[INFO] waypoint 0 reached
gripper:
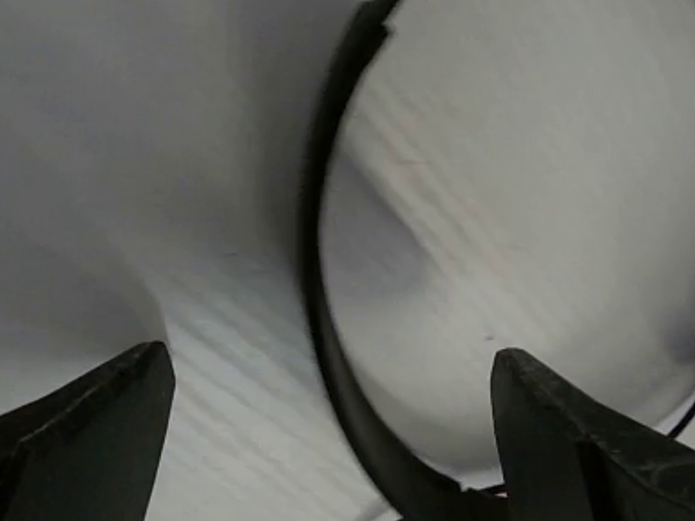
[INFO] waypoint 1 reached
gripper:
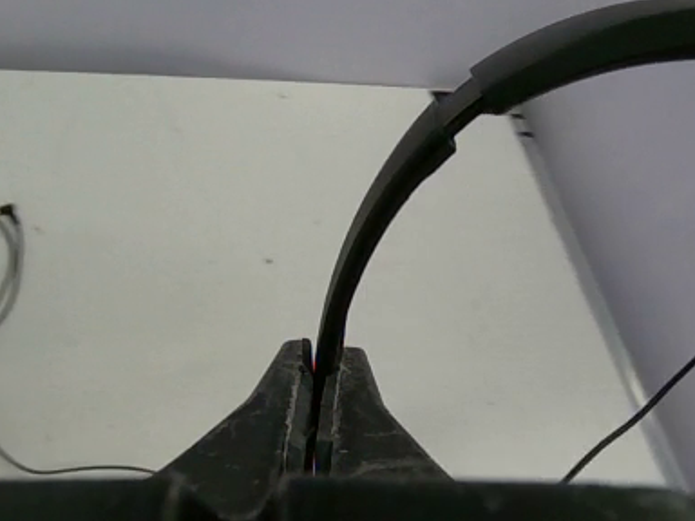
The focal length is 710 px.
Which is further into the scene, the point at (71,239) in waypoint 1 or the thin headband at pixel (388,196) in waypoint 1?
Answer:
The point at (71,239) in waypoint 1.
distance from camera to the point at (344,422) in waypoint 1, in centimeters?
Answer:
Close to 9.9 cm.
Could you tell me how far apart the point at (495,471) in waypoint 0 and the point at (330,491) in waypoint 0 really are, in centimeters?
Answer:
About 4.8 cm.
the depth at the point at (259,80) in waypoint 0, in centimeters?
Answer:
Estimated at 13.9 cm.
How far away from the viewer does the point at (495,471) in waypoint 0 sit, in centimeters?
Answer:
I'd estimate 20.0 cm.
